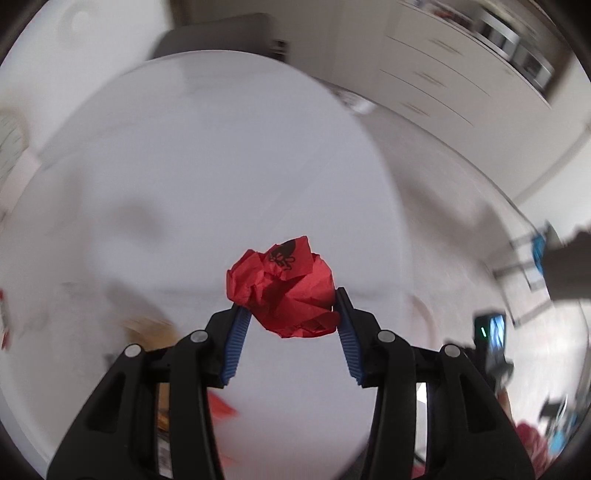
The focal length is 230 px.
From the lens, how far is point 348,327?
0.09m

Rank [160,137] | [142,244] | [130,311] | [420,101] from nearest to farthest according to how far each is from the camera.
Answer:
[130,311], [142,244], [160,137], [420,101]

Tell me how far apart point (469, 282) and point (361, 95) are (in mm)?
1533

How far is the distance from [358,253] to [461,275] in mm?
1185

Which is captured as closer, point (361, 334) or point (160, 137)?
point (361, 334)

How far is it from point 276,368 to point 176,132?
0.39 metres

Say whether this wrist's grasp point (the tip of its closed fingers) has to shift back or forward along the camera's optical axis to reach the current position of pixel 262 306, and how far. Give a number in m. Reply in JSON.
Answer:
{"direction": "back", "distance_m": 0.027}

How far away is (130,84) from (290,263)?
0.74m

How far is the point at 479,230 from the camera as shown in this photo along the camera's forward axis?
1131mm

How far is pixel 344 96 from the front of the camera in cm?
140.3

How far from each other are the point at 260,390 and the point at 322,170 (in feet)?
0.95

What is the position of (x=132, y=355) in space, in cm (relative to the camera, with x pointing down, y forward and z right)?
(4.2, 6.1, -5.8)

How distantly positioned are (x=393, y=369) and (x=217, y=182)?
0.29 metres

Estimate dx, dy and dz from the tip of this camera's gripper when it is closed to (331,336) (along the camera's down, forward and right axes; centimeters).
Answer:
(6.8, 10.0, 4.5)

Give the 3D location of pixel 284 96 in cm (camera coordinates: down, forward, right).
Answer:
(-27.7, 37.3, -1.1)

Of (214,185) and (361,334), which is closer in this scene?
(361,334)

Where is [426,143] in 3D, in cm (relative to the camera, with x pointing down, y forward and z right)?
(-73.7, 137.0, 102.0)

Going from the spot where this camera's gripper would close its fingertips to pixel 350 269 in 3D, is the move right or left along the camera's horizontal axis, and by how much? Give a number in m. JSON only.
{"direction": "right", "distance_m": 0.071}

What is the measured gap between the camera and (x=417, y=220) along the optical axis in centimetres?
112.7

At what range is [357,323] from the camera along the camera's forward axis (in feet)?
0.29

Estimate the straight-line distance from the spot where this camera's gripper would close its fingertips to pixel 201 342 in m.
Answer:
0.07

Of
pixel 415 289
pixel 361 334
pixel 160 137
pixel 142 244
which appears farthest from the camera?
pixel 415 289

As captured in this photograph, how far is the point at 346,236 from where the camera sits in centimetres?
27.2

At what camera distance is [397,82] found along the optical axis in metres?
1.19

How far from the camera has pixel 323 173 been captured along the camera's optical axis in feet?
1.00

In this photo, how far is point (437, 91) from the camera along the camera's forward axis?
1039 millimetres

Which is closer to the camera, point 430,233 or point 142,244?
point 142,244
